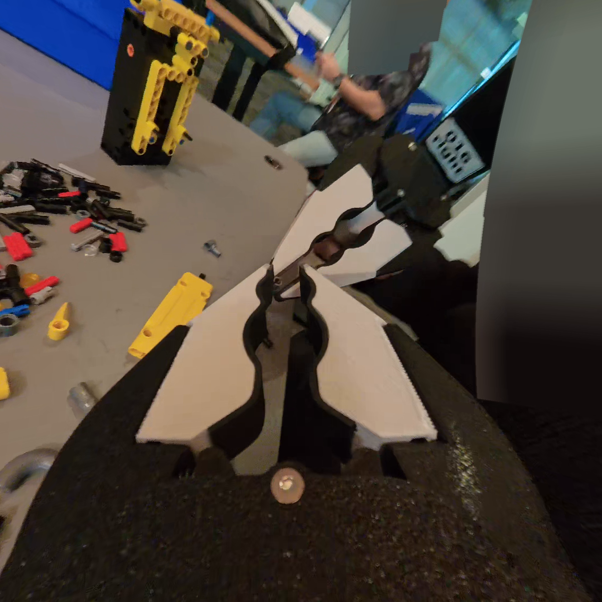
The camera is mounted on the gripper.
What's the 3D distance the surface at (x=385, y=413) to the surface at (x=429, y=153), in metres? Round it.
Approximately 0.22 m.
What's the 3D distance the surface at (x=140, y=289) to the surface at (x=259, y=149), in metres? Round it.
Approximately 0.37 m.
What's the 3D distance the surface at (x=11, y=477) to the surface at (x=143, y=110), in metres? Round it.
Approximately 0.25 m.
